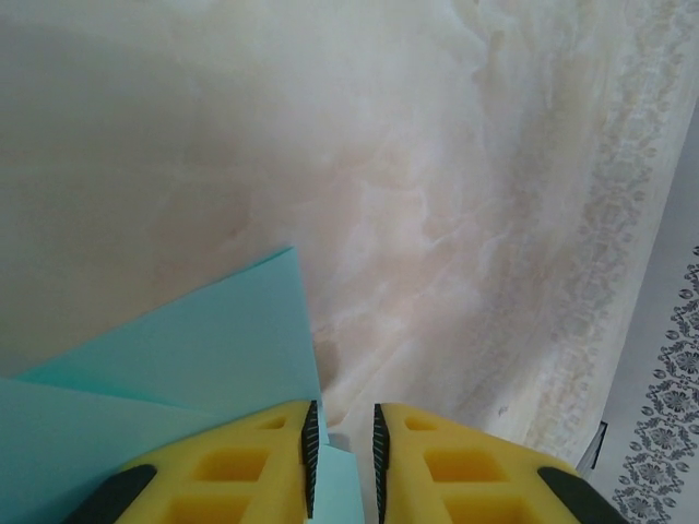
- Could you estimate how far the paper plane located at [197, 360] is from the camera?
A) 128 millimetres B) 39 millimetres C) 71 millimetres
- C
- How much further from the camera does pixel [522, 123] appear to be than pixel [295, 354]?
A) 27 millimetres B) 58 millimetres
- B
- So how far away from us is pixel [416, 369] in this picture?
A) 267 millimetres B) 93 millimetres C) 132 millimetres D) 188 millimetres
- C
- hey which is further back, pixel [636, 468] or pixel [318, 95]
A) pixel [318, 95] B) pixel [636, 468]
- B
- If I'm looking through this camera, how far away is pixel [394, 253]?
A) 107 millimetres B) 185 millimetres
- A
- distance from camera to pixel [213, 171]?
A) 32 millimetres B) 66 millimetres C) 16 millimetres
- B
